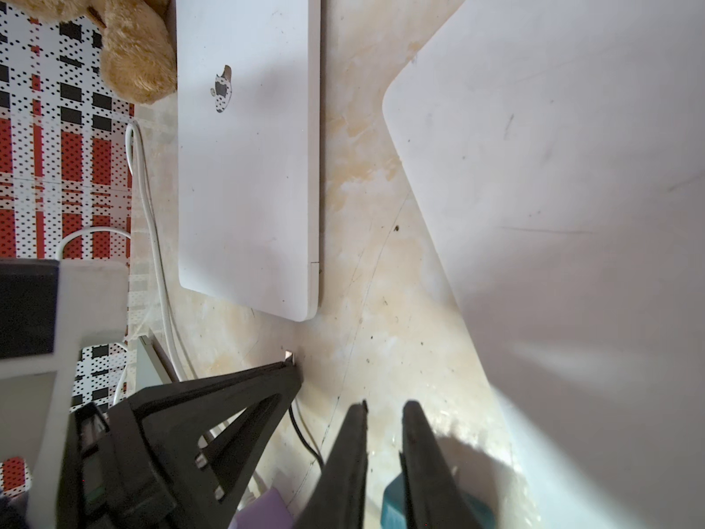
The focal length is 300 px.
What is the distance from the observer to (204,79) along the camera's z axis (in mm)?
269

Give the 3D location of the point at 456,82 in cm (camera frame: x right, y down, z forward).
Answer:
(4.0, -6.5, 10.9)

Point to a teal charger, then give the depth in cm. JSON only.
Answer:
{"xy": [393, 504], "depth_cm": 12.0}

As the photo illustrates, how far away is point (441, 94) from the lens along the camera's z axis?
11.3cm

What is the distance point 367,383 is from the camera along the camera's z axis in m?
0.163

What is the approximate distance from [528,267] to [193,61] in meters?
0.334

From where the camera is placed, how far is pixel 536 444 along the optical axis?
0.094m

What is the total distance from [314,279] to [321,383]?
62mm

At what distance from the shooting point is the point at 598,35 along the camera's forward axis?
78 mm

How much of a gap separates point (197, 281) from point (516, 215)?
0.926 feet

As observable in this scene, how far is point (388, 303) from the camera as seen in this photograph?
5.93 inches

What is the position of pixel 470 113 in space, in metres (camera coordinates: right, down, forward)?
(0.044, -0.052, 0.105)

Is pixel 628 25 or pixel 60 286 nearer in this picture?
pixel 628 25

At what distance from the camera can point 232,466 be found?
6.89 inches

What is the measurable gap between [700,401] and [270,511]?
0.804 ft

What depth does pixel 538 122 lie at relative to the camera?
0.292 feet

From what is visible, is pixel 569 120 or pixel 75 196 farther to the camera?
pixel 75 196

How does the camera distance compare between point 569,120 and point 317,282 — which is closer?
point 569,120
